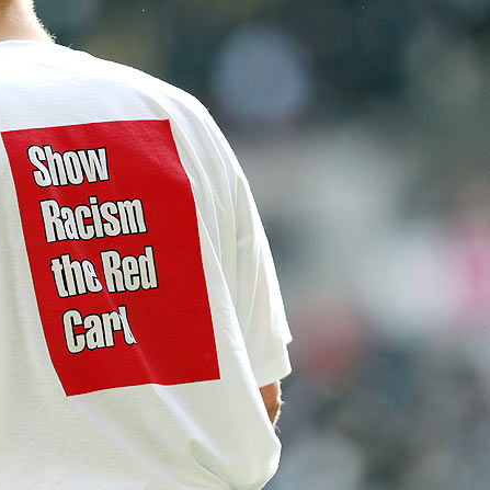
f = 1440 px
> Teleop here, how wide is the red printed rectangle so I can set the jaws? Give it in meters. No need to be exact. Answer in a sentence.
That'd be about 0.2 m.
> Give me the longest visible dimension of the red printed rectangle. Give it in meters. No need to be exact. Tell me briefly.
Approximately 0.3 m.
